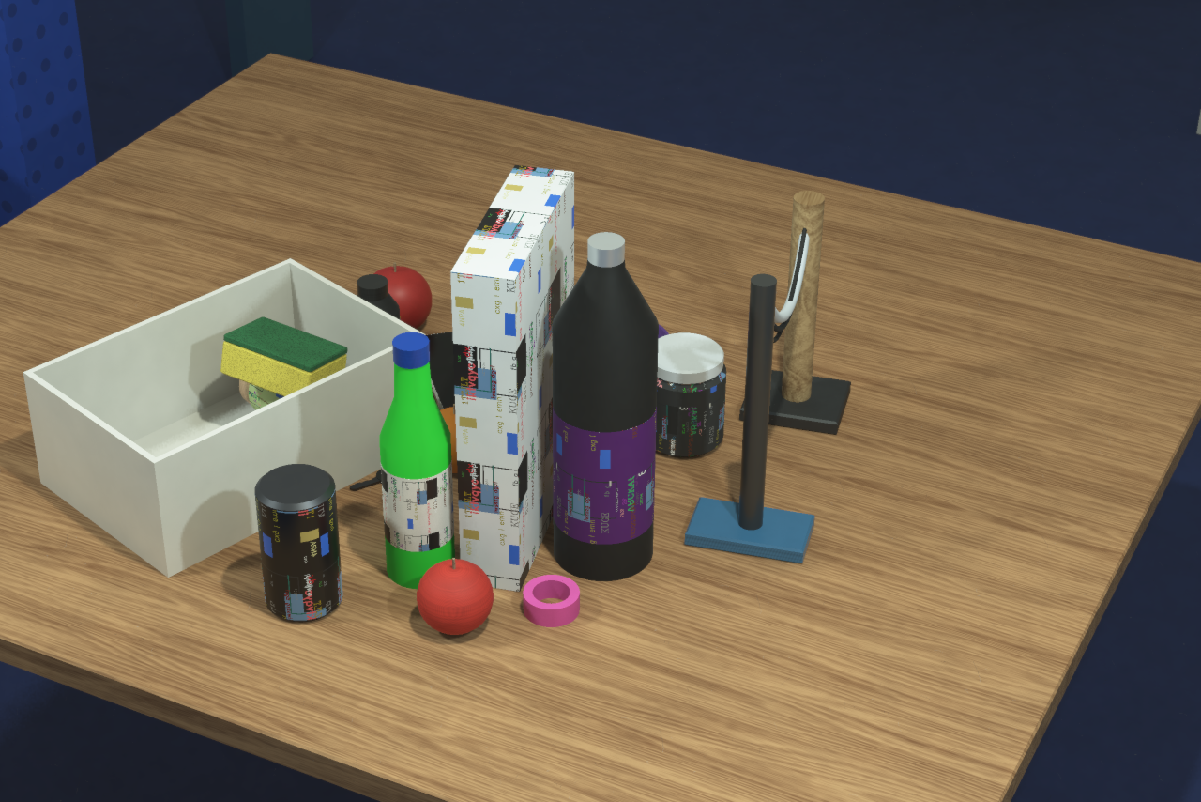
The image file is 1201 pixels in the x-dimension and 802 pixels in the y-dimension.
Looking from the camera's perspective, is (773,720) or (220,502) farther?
(220,502)

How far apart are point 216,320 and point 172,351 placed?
0.176 ft

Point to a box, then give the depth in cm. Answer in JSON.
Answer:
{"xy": [509, 369], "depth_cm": 176.6}

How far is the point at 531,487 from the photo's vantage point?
1876 mm

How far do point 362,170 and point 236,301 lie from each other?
49.7 centimetres

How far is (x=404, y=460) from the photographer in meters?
1.82

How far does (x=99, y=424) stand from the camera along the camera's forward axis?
1885 millimetres

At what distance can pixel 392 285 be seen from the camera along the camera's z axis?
220.7 centimetres

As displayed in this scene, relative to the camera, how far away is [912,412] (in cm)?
213.0

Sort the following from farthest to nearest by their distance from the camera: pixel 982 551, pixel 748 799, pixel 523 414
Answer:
pixel 982 551 → pixel 523 414 → pixel 748 799

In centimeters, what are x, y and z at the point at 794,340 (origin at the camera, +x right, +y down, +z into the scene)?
(18.4, -5.7, 208.0)

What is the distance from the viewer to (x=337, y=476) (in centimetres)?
200.4

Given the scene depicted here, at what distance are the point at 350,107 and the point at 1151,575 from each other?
122.0cm

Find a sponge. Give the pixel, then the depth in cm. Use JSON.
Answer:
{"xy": [279, 356], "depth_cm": 199.8}

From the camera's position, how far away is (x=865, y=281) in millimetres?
2346

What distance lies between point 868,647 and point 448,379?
547mm

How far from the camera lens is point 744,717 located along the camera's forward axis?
1752 millimetres

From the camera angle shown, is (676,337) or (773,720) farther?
(676,337)

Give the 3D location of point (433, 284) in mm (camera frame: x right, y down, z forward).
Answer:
(-177, -124, 2334)
